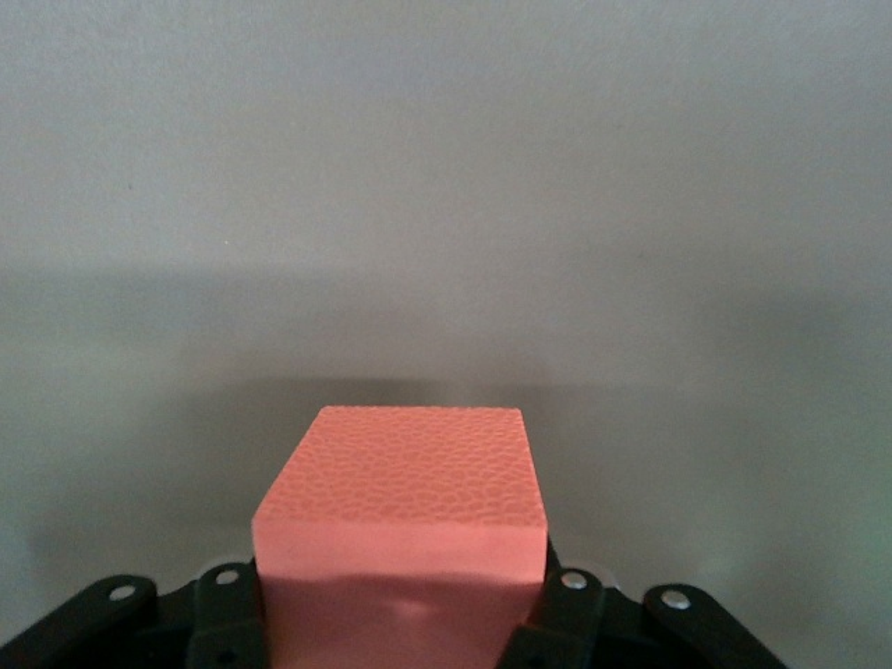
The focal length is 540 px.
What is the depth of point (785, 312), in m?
0.231
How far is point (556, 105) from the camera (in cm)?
20.5
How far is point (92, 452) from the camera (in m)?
0.247
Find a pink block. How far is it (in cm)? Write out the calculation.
Position in the image: (400, 533)
Endpoints: (254, 537), (545, 537)
Apparent size = 545 − 254 = 291 px
Actual size ≈ 5.9 cm
Distance from the camera = focal length × actual size / apparent size = 540 × 5.9 / 291 = 10.9 cm
